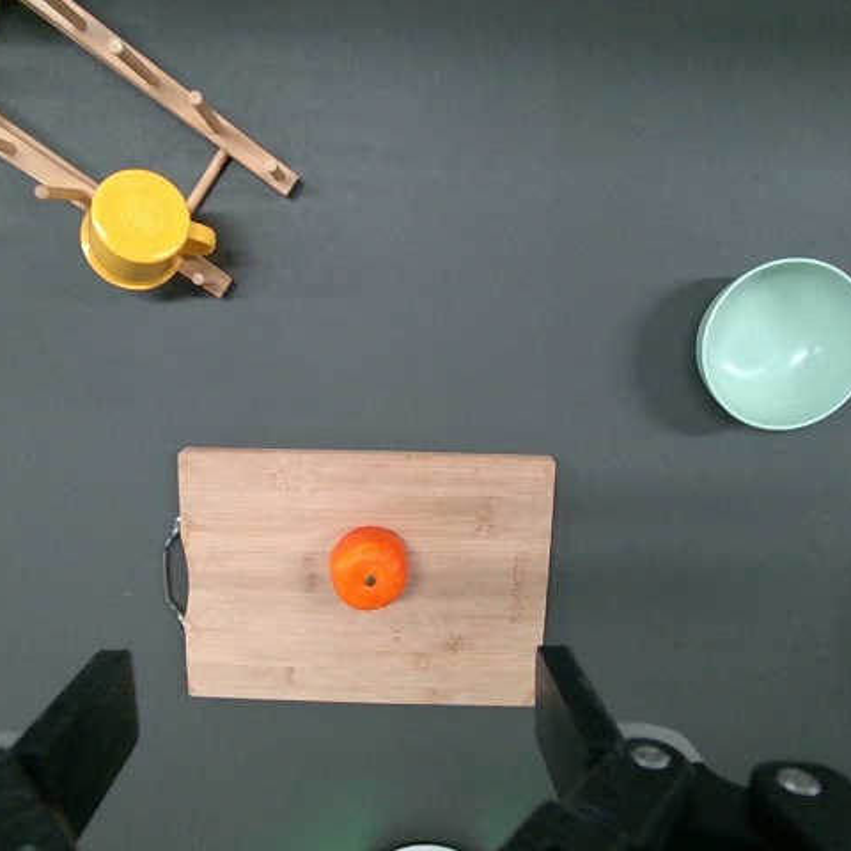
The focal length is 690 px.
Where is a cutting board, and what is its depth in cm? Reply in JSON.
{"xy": [272, 633], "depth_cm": 63.3}
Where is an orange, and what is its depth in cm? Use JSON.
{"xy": [369, 557], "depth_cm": 56.1}
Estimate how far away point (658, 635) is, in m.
0.635
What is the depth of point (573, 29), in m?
0.547
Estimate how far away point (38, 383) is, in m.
0.606
